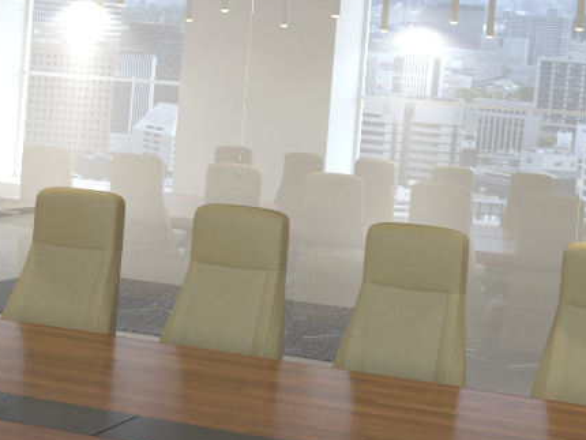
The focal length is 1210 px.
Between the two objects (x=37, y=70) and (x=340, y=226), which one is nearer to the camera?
(x=340, y=226)

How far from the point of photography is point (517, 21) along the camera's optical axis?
6.50 meters

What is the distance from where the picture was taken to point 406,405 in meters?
4.02

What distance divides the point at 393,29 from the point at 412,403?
3.21 meters

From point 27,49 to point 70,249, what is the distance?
98.9 inches

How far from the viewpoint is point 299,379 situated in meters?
4.30

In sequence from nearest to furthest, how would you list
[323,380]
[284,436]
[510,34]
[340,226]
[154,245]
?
1. [284,436]
2. [323,380]
3. [510,34]
4. [340,226]
5. [154,245]

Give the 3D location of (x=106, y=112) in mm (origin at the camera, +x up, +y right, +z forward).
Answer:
(663, -1136, 7467)

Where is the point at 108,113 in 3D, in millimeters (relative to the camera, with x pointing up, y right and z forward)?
(654, -1127, 7465)

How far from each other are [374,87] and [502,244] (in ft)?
3.75

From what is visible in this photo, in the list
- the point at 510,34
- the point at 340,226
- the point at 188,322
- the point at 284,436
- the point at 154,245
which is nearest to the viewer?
the point at 284,436

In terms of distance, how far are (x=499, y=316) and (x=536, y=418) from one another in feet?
8.89

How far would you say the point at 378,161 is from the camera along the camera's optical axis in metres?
6.84

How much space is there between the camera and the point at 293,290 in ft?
23.2

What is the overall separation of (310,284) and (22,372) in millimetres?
3074

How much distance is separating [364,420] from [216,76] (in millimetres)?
3761

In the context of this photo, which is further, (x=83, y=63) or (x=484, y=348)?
(x=83, y=63)

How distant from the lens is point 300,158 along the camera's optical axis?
7018 mm

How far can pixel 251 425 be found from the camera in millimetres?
3643

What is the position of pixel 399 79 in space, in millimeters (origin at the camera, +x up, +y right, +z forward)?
(792, 604, 6767)

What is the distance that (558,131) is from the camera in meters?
6.46

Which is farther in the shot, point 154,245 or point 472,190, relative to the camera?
point 154,245

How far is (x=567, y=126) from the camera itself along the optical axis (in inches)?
253
